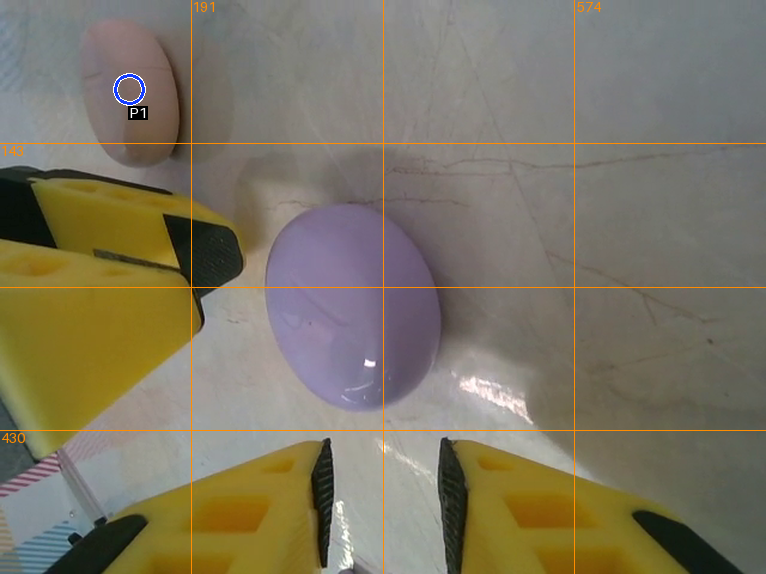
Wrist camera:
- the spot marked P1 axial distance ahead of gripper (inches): 4
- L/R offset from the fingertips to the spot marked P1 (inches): left 3
